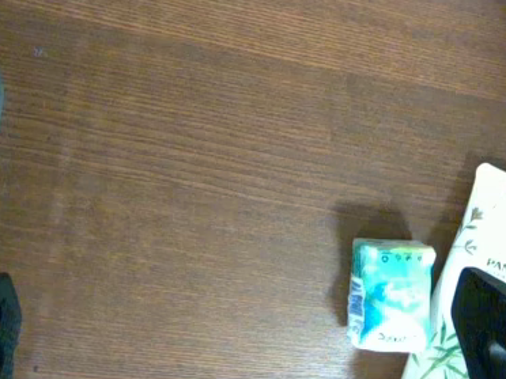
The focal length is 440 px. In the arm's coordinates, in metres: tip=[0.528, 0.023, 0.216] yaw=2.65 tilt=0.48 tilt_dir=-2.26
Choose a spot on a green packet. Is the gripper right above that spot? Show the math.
Green packet: at (391, 276)
Where the gripper would land: (205, 188)
Error right in the picture ≈ 0.126 m
Error up in the picture ≈ -0.056 m
Picture right, in the arm's axes = (cos(yaw), sin(yaw)) = (cos(2.65), sin(2.65)) = (-0.882, 0.472)
Picture up, in the arm's axes = (-sin(yaw), cos(yaw)) = (-0.472, -0.882)
Move = error right * picture right + error up * picture up = 0.126 * (-0.882, 0.472) + (-0.056) * (-0.472, -0.882) = (-0.085, 0.109) m
Goal = tip + move = (0.528, 0.023) + (-0.085, 0.109) = (0.443, 0.132) m
Length of the move = sqrt((-0.085)^2 + 0.109^2) = 0.138 m
Lined up (within 0.02 m)? 0.138 >= 0.02, so no
